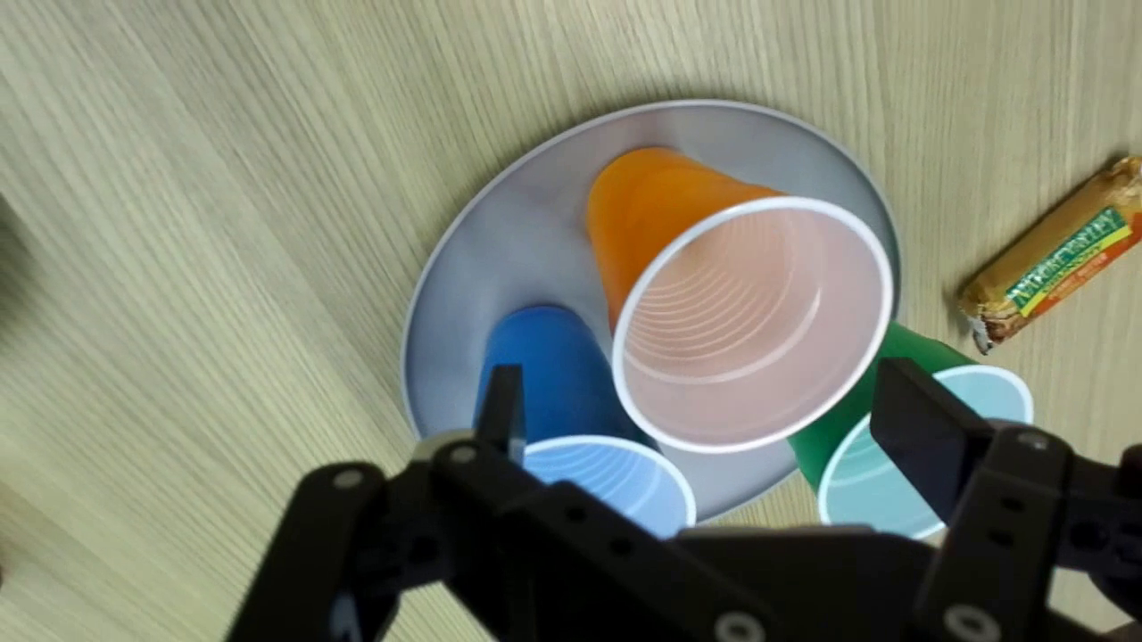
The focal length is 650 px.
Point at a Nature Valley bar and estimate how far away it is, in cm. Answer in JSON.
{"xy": [1057, 253], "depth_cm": 34.6}
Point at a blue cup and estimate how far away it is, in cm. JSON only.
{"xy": [563, 366], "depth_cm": 26.5}
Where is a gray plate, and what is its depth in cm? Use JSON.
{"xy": [526, 223], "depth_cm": 29.7}
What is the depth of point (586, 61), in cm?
27.1
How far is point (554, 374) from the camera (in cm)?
25.8
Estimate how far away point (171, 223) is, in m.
0.270
